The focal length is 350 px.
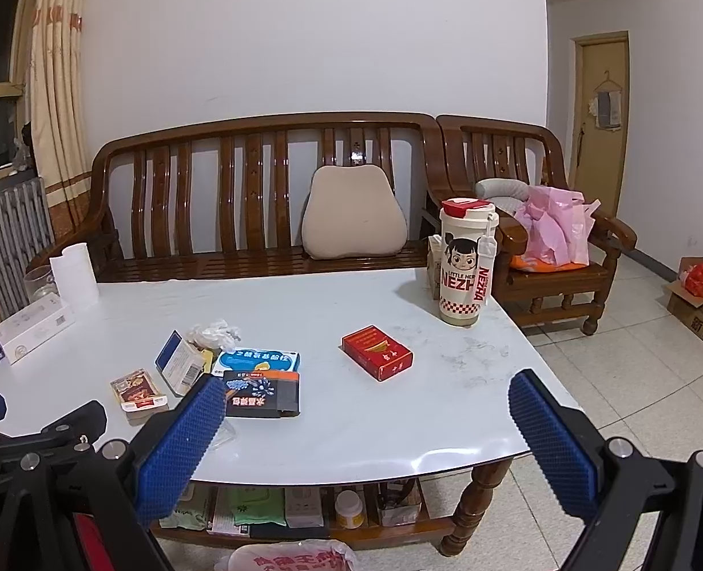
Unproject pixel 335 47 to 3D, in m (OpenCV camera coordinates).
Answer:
(-0.086, -1.064, 1.314)

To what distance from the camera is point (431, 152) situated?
1397mm

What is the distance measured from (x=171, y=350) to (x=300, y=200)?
1.178 meters

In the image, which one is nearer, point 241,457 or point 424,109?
point 241,457

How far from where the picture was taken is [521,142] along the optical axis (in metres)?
1.511

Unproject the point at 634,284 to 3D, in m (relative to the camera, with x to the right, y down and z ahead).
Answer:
(1.835, 0.008, 1.752)

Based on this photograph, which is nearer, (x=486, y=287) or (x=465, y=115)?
(x=486, y=287)

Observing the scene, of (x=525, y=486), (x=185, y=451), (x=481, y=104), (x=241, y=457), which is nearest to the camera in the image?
(x=185, y=451)

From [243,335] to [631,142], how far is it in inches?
120.20

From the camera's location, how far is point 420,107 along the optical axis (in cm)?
145.7

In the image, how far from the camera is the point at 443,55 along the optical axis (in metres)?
1.358

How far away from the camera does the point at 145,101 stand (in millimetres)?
1287

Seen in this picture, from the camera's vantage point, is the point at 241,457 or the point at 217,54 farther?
the point at 217,54

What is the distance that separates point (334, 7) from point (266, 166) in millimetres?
819

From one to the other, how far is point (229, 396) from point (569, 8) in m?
4.053

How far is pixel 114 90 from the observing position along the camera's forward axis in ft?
4.002

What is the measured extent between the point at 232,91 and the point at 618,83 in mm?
2967

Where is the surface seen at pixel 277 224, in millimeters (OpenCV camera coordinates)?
(-318, -259, 1462)

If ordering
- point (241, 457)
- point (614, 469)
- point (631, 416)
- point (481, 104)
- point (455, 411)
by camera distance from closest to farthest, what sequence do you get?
point (614, 469), point (241, 457), point (455, 411), point (631, 416), point (481, 104)

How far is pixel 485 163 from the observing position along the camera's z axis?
1.486 m

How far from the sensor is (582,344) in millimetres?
1259

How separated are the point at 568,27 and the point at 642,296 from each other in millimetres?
2741

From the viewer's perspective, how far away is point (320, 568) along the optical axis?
49.3 cm
